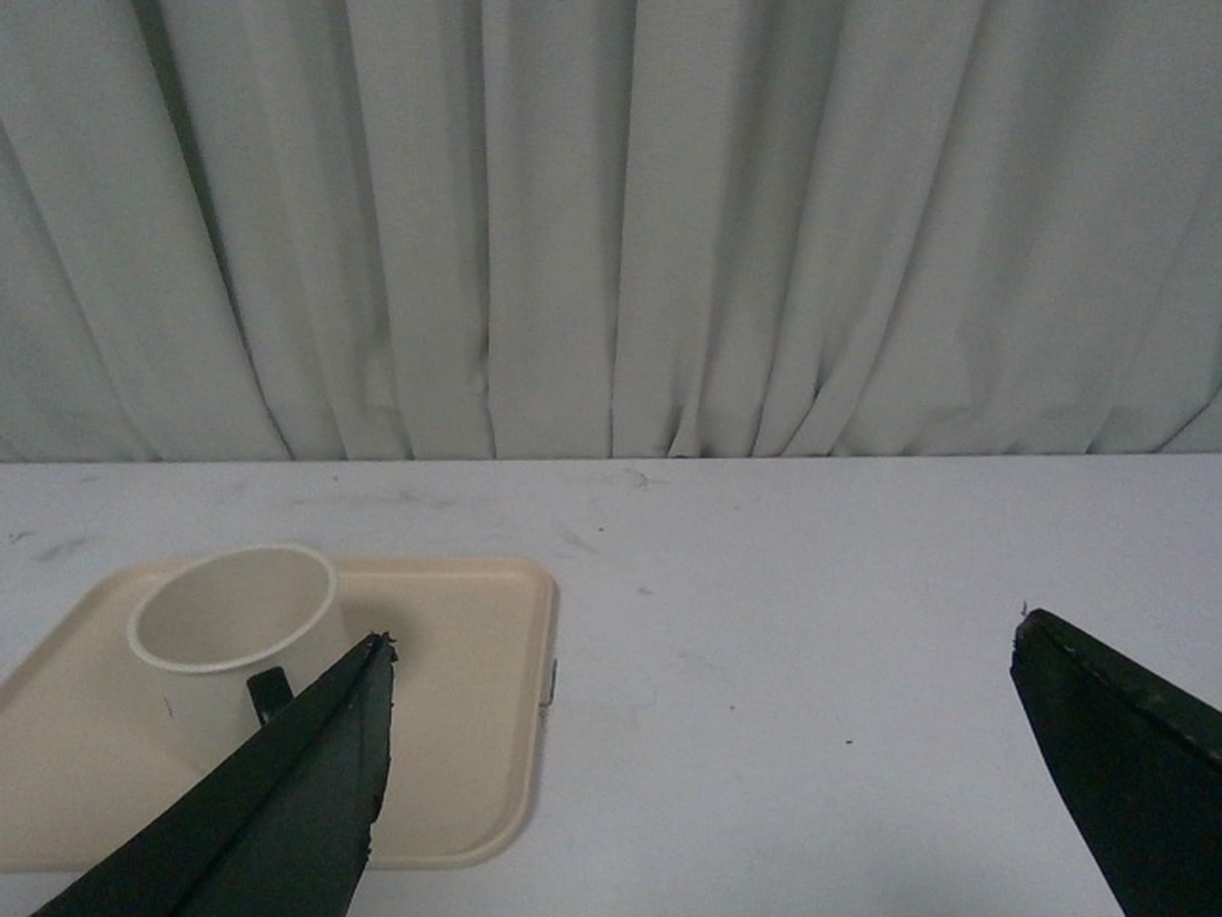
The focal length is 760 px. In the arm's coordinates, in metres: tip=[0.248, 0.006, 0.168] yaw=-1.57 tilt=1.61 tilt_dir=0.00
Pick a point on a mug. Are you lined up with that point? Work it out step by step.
Mug: at (235, 635)
Spot straight below the gripper: below the image
Error right in the image ≈ -0.226 m
Error up in the image ≈ 0.260 m
Image right, in the arm's axes = (cos(yaw), sin(yaw)) = (cos(-1.57), sin(-1.57)) = (0.001, -1.000)
Image up, in the arm's axes = (-sin(yaw), cos(yaw)) = (1.000, 0.001)
Move = error right × image right + error up × image up = -0.226 × (0.001, -1.000) + 0.260 × (1.000, 0.001) = (0.260, 0.226) m
Target = tip + move = (0.248, 0.006) + (0.260, 0.226) = (0.508, 0.232) m
Length of the move = √(0.260² + 0.226²) = 0.344 m
Lined up (within 0.02 m)? 0.344 ≥ 0.02, so no
